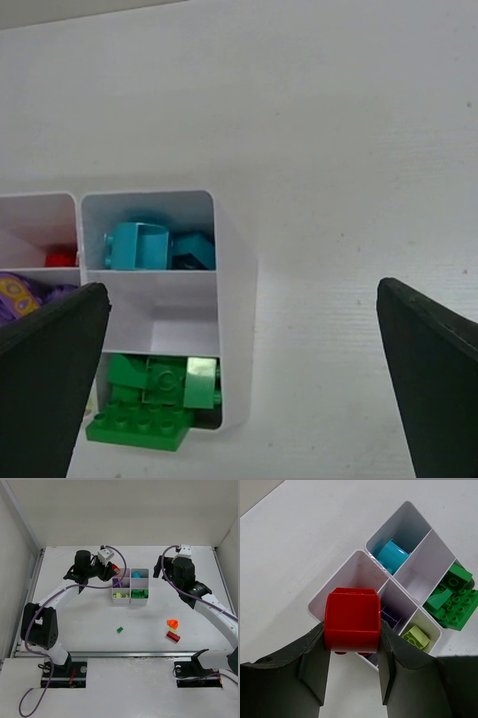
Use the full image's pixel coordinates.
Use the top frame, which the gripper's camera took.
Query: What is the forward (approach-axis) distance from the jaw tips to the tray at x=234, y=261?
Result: Something like 115 millimetres.
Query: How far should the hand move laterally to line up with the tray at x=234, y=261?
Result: My estimate is 10 millimetres left.
